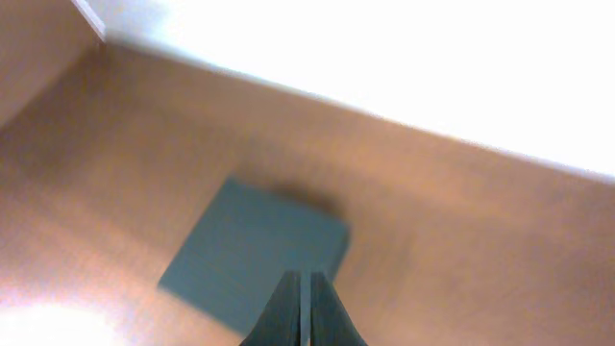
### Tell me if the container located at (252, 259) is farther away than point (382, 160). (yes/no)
No.

